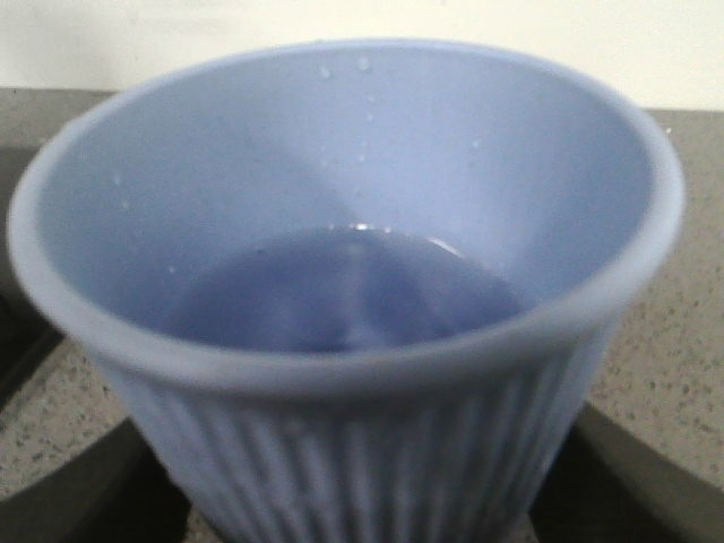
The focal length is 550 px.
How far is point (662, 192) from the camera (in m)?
0.06
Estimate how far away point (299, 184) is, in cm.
11.1
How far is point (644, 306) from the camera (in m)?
0.21
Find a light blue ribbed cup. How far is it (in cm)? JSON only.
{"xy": [496, 153], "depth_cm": 9.8}
